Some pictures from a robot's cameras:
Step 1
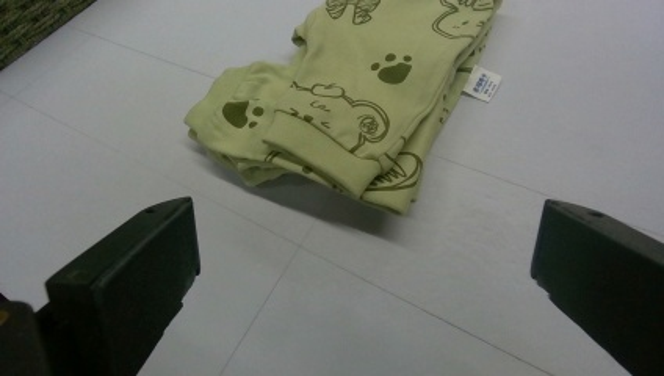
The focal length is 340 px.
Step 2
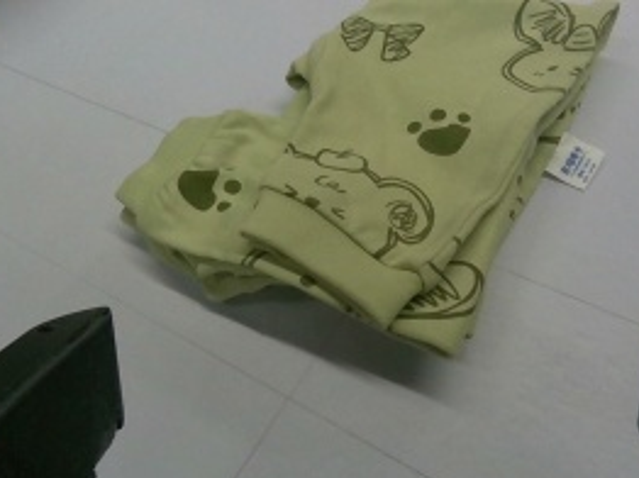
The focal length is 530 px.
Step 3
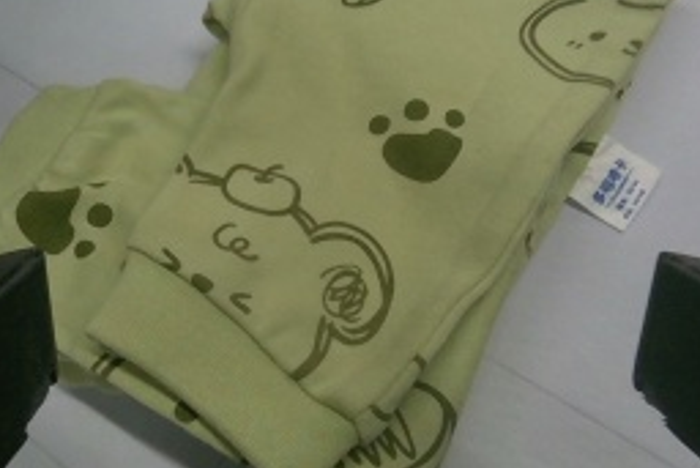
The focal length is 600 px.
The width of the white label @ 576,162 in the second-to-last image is 19 mm.
